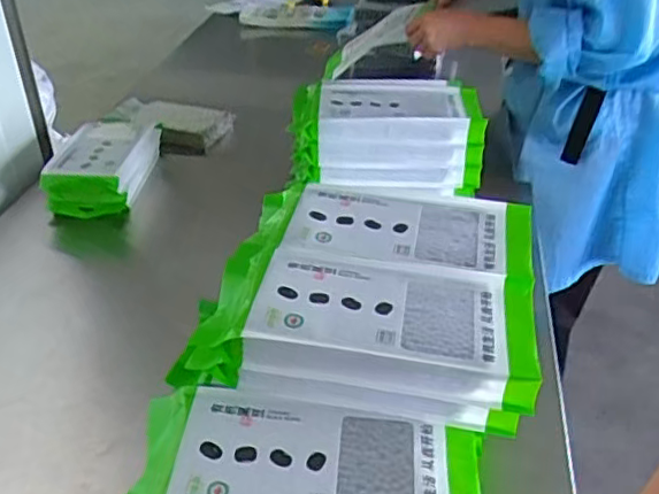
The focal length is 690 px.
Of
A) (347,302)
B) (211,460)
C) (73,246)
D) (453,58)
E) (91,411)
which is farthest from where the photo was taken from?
(453,58)

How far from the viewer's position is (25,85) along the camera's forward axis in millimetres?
1129

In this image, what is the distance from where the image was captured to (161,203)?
1127 mm

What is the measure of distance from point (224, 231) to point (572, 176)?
25.90 inches

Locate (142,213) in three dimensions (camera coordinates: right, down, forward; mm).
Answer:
(-308, -56, 1118)

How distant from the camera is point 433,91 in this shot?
41.44 inches

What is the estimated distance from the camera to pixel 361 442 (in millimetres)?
535

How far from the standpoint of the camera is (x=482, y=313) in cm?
57.3

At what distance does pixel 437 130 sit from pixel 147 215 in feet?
1.583

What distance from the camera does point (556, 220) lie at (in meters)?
1.303

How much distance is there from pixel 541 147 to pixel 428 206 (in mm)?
698

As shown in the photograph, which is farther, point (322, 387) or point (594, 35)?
point (594, 35)

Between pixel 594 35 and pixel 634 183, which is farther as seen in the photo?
pixel 634 183

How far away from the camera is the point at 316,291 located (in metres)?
0.583

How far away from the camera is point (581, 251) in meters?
1.357

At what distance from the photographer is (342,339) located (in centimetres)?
53.5

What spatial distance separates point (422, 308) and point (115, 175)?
620 mm

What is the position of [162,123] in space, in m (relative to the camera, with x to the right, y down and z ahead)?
(-0.307, -0.228, 1.256)

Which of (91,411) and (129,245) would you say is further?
(129,245)

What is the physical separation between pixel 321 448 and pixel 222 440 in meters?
0.077

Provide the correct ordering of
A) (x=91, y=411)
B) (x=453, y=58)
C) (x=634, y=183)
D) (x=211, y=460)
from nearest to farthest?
(x=211, y=460) < (x=91, y=411) < (x=634, y=183) < (x=453, y=58)

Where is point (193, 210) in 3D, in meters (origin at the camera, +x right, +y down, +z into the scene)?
(-0.217, -0.058, 1.094)

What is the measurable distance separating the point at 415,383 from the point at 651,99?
0.918 meters
